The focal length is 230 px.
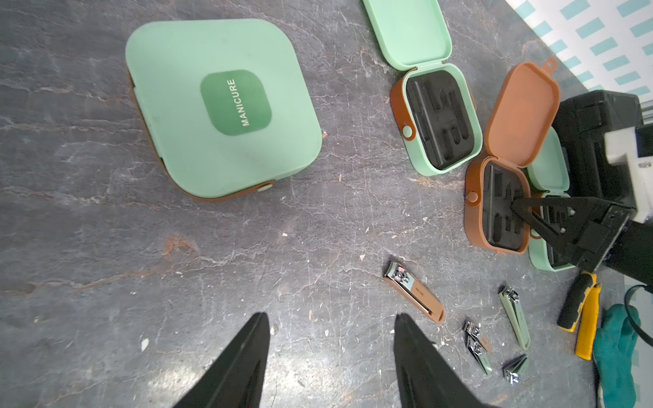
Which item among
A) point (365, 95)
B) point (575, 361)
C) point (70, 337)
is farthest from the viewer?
point (575, 361)

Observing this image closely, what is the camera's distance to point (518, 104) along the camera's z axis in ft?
0.934

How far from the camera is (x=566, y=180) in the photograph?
0.361 meters

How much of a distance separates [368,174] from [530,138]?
9.99 inches

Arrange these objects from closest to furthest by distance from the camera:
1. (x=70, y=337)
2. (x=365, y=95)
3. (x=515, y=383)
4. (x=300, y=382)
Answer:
(x=70, y=337)
(x=300, y=382)
(x=365, y=95)
(x=515, y=383)

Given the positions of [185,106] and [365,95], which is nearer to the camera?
[185,106]

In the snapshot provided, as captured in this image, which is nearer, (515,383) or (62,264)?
(62,264)

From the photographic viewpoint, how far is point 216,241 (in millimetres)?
164

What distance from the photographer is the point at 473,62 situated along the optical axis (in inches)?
12.44

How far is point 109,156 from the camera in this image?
0.472 feet

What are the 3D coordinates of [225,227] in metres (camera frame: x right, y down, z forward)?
(-0.076, 0.020, 0.168)

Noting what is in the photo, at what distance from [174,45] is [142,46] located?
0.016 meters

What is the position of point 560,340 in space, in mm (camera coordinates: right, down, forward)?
(350, 203, 344)

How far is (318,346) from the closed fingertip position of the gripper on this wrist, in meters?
0.111

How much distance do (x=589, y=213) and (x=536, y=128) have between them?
0.123 meters

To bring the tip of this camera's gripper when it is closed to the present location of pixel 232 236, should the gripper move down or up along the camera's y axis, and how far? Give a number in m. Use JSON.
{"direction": "up", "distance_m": 0.024}

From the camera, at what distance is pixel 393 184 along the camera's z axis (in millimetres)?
238

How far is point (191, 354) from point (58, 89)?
0.574ft

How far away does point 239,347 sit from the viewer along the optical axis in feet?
0.239

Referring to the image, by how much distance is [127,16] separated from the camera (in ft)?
0.508

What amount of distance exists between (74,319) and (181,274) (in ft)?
0.180

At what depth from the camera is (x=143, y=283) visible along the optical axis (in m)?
0.145

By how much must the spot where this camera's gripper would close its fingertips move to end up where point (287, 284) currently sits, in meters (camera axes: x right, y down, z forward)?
(-0.033, 0.013, 0.086)

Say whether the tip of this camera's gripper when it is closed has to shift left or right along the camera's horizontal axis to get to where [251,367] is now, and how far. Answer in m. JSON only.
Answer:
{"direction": "left", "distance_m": 0.026}

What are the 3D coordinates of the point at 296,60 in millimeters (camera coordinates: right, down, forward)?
(-25, -99, 174)

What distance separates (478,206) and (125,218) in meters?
0.327

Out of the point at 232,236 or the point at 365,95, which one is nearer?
the point at 232,236
